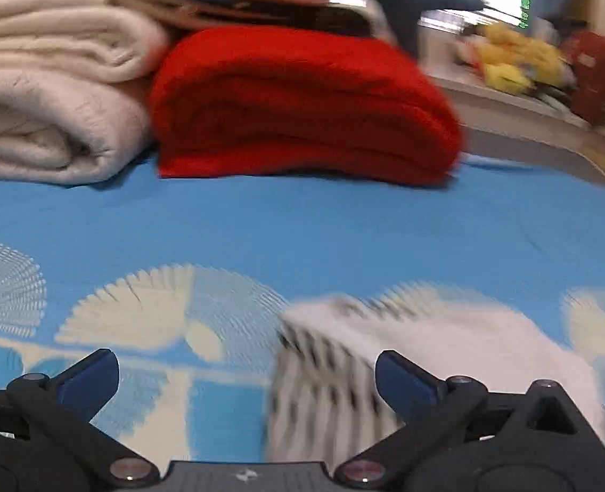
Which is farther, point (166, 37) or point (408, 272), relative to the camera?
point (166, 37)

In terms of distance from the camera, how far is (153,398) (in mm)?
329

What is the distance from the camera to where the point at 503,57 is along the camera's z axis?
1.238m

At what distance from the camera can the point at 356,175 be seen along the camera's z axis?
79.4cm

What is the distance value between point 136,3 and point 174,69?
22.7cm

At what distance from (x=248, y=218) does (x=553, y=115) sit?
4.126ft

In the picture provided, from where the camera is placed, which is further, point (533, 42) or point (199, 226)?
point (533, 42)

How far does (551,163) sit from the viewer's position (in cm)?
117.2

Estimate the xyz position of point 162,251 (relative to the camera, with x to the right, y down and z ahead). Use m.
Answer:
(-0.192, 0.008, 0.525)

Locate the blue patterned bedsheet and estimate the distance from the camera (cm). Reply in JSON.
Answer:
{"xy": [207, 232], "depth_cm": 58.1}

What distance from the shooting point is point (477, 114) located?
47.74 inches

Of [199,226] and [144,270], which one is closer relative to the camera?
[144,270]

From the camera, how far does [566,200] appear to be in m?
0.910

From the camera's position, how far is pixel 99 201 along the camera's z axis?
24.82 inches

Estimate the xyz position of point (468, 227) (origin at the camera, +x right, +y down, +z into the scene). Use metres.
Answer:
(0.309, -0.035, 0.690)

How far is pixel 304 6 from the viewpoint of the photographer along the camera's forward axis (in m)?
0.762

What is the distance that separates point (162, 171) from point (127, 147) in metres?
0.090

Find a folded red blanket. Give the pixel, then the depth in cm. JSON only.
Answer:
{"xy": [302, 114], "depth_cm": 68.7}

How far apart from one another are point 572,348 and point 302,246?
0.420 meters
